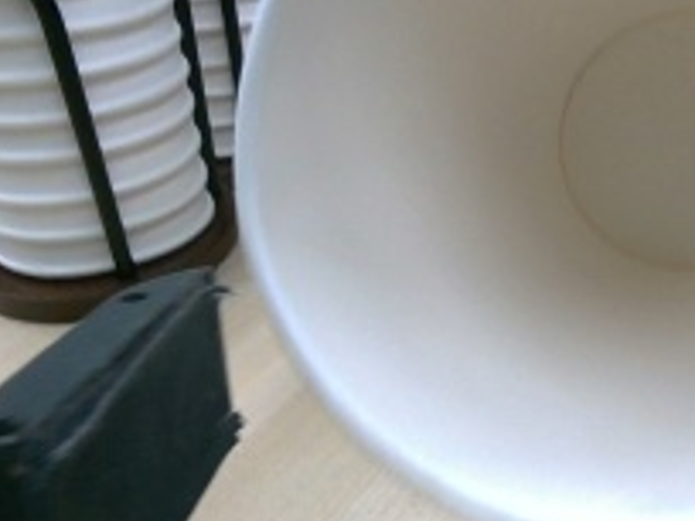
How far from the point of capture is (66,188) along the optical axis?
28.2 cm

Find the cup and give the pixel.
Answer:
[689, 144]

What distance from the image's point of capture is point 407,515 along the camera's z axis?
20.7cm

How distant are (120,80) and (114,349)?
21.2 centimetres

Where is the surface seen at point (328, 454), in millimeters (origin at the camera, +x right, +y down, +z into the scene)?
(-5, 59, 230)

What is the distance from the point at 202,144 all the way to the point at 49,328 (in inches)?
3.64

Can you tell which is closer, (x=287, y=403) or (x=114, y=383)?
(x=114, y=383)

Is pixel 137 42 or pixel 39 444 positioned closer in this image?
pixel 39 444

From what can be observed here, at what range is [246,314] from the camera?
293 millimetres

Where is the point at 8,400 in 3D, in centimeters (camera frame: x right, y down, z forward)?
(-2.9, 1.2, 7.3)

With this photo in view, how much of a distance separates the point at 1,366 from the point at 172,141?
3.86 inches

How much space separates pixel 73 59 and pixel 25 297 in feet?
0.31

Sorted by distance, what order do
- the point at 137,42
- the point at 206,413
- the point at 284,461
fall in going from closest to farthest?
the point at 206,413 → the point at 284,461 → the point at 137,42

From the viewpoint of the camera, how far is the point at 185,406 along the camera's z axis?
0.09m

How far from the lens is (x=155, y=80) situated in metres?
0.28

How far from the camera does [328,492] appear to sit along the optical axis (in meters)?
0.22

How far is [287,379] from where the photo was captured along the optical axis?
0.854 ft

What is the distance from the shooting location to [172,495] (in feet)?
0.28
